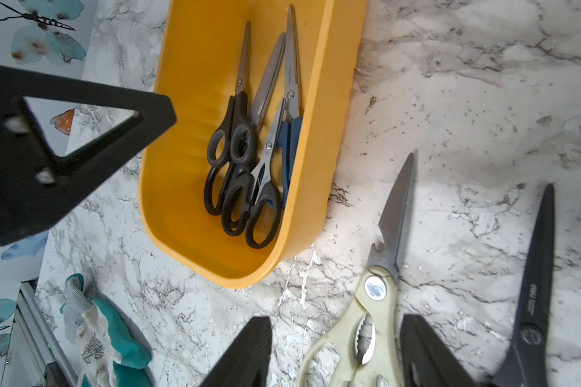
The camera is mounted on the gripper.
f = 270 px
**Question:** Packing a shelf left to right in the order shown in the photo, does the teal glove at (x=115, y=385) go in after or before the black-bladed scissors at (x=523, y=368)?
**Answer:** Before

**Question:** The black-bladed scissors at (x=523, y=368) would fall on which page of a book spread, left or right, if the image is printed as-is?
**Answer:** Right

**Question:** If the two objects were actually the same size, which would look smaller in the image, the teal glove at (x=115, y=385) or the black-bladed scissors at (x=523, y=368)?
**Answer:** The teal glove

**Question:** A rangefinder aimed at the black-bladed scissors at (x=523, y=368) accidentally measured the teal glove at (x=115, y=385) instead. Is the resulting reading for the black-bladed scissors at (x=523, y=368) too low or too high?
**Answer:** Too high

